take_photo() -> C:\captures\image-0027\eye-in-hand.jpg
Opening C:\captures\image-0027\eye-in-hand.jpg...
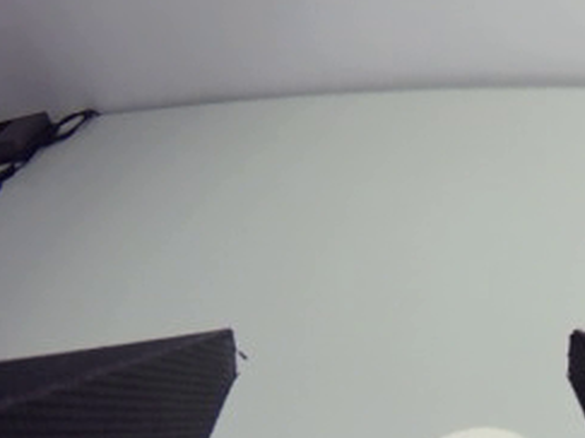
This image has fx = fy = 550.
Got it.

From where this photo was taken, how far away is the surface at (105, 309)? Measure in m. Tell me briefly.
It's about 0.600 meters away.
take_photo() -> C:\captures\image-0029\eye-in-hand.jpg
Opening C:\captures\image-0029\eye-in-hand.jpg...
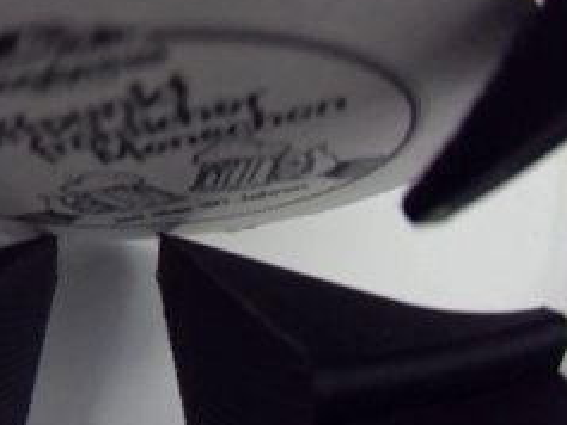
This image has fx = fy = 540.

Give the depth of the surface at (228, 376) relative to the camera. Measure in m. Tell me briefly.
About 0.076 meters from the camera.
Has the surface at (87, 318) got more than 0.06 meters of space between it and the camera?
Yes.
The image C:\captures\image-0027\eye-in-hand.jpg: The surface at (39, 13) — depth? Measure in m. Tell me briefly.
Approximately 0.990 meters.
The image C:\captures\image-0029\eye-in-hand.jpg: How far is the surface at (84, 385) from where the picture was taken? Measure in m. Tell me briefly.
I'd say 0.116 meters.
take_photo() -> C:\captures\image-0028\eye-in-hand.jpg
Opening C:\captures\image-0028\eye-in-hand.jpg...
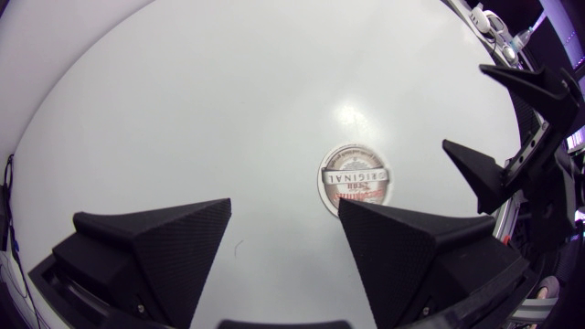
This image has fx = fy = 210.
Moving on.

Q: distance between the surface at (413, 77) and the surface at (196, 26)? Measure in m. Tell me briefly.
0.411 meters or so.
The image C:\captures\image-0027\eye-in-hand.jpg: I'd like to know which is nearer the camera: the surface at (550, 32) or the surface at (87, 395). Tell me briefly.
That would be the surface at (87, 395).
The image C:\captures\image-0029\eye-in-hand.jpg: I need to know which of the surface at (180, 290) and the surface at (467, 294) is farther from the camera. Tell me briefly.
The surface at (467, 294) is more distant.
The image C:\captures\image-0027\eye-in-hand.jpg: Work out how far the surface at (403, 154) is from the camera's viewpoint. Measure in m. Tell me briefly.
Looks like 0.641 meters.
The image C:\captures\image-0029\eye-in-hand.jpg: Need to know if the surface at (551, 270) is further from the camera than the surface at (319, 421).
Yes.
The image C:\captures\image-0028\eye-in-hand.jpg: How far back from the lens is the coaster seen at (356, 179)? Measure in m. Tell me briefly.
Approximately 0.247 meters.
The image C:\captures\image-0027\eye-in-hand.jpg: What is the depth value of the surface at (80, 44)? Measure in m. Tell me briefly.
Roughly 1.001 meters from the viewpoint.
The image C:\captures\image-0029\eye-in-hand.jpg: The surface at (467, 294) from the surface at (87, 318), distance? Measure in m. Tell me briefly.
Around 0.162 meters.
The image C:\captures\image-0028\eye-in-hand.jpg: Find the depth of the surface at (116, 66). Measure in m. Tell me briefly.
I'd estimate 0.278 meters.
